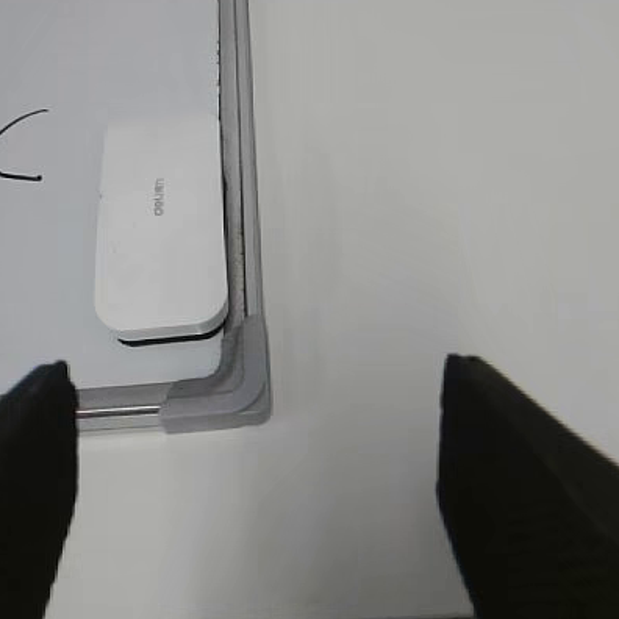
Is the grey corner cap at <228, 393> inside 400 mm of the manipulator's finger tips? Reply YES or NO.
YES
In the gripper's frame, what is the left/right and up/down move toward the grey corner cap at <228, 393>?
8 mm to the left, 125 mm down
